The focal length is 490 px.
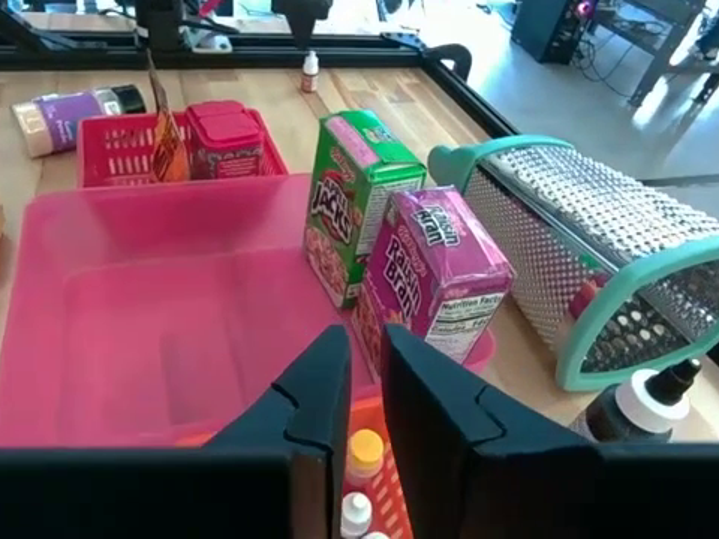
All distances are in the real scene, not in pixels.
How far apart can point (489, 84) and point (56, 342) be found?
2931 millimetres

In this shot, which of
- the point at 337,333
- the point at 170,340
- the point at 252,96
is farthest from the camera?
the point at 252,96

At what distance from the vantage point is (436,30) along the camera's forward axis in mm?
3369

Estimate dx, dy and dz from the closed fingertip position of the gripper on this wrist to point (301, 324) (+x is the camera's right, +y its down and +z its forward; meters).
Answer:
(-0.045, 0.022, 0.240)

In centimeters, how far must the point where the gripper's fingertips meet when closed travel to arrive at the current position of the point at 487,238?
15.8

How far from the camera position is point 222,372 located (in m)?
0.310

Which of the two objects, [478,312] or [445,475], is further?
[478,312]

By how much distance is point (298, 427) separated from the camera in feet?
0.203

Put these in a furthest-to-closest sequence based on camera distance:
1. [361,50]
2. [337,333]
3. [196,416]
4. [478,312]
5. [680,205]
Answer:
[361,50] > [680,205] > [196,416] > [478,312] > [337,333]

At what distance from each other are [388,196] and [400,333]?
0.591ft

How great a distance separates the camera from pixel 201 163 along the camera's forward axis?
36.4 centimetres

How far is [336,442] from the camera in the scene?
65 mm

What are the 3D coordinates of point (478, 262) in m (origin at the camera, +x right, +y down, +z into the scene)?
(0.057, -0.003, 0.238)

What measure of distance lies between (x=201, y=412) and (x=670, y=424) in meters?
0.246

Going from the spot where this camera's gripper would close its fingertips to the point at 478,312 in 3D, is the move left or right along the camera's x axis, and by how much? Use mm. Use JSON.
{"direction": "right", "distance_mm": 56}

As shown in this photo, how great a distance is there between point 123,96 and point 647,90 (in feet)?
10.638

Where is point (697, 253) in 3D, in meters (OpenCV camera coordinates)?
(0.187, -0.009, 0.280)

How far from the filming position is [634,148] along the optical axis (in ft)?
8.384

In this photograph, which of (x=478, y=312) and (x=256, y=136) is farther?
(x=256, y=136)

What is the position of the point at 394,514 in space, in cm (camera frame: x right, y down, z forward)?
(1.7, 11.9, 23.8)

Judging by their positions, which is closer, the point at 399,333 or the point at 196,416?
the point at 399,333

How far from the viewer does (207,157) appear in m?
0.354

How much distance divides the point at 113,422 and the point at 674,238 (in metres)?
0.347

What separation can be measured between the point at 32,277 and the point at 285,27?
0.585 meters

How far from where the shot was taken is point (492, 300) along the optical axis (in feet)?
0.809

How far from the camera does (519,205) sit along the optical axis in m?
0.362

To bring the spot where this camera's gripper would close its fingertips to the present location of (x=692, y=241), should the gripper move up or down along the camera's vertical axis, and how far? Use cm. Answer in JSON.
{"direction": "up", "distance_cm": 3.3}
